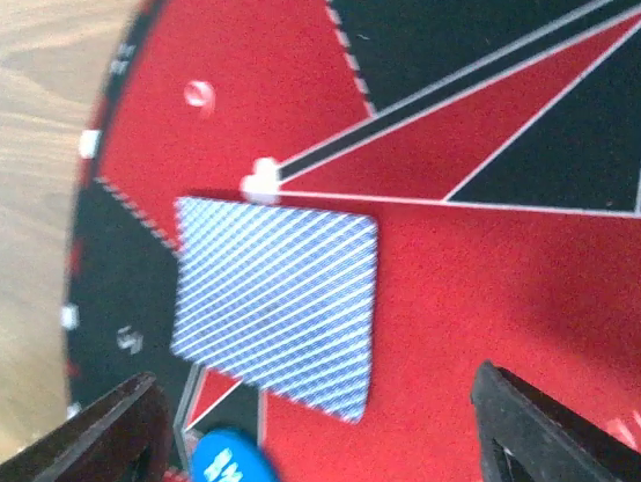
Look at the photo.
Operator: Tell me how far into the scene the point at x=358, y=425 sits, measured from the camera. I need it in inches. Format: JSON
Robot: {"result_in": 5.6}
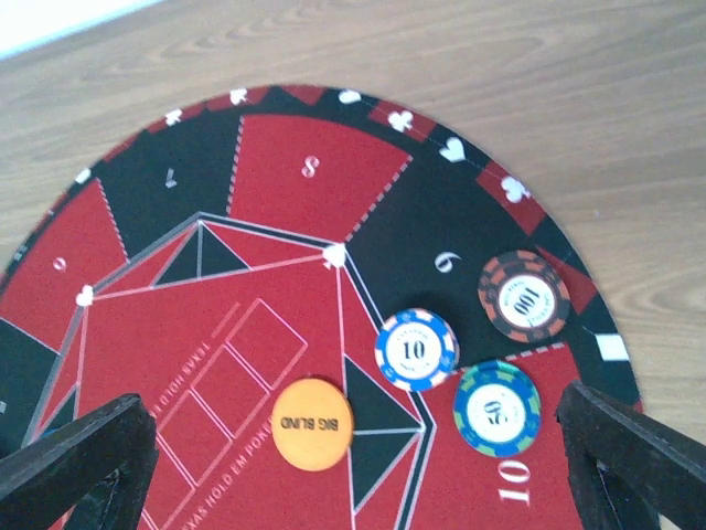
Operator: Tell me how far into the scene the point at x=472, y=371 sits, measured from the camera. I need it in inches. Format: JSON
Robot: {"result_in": 8.6}
